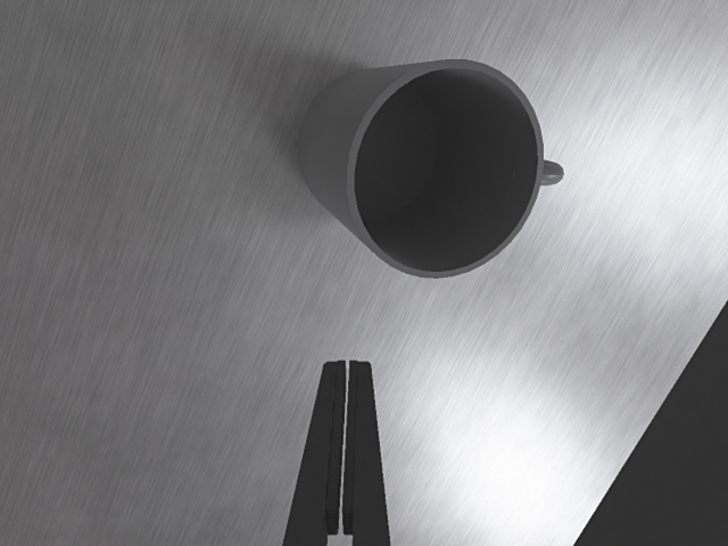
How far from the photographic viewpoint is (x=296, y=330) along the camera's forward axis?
0.316 metres

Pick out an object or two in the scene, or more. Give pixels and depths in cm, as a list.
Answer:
- mug (427, 162): 30.1 cm

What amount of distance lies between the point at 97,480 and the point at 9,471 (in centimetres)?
4.7

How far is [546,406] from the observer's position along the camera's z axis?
1.338ft

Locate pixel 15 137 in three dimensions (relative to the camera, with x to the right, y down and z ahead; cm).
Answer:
(-16.6, -6.5, 23.7)

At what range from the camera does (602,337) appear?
40.1 centimetres

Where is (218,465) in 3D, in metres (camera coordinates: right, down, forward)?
(-0.097, 0.128, 0.332)

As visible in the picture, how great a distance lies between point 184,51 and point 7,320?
0.551 ft

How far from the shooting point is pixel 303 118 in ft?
0.896

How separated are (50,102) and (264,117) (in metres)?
0.101

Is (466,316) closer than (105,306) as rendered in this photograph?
No

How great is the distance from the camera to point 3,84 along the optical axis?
229mm

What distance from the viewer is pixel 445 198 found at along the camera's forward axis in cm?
27.8

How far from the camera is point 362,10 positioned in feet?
0.870

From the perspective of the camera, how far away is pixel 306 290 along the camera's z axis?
1.014 ft

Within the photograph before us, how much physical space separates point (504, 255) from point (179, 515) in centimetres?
28.3

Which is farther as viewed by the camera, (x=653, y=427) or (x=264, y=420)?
(x=653, y=427)
